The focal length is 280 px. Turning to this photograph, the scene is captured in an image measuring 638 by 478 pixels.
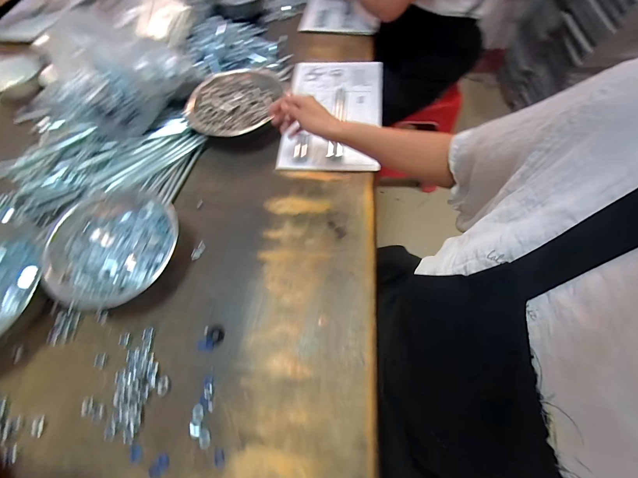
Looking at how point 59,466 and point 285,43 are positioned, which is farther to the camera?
point 285,43

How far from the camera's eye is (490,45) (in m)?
1.563

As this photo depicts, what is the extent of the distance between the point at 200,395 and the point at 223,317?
118 mm

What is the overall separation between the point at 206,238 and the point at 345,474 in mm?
444

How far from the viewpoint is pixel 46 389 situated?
429mm

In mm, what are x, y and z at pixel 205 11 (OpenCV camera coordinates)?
(-350, -702, 852)

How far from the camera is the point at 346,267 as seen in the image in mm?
507

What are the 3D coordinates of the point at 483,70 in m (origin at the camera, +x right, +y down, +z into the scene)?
(1.073, -1.099, 1.803)

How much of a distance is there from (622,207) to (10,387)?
29.84 inches

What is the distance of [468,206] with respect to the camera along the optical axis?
0.409 meters

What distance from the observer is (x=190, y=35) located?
0.831 meters

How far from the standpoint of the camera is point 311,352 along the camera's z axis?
0.444 metres

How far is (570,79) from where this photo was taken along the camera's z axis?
1.237 metres

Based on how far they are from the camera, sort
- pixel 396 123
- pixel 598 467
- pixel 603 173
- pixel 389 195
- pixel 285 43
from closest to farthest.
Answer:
pixel 598 467
pixel 603 173
pixel 285 43
pixel 396 123
pixel 389 195

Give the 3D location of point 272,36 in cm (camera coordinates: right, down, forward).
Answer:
(-14.5, -62.7, 85.4)

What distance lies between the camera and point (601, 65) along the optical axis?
1.178 m

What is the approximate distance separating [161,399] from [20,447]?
200 mm

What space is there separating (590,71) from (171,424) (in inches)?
74.79

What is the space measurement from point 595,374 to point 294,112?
511 mm

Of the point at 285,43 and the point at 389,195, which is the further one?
the point at 389,195

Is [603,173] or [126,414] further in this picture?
[126,414]

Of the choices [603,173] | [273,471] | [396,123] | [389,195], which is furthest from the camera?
[389,195]

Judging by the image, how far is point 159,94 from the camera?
2.061 feet
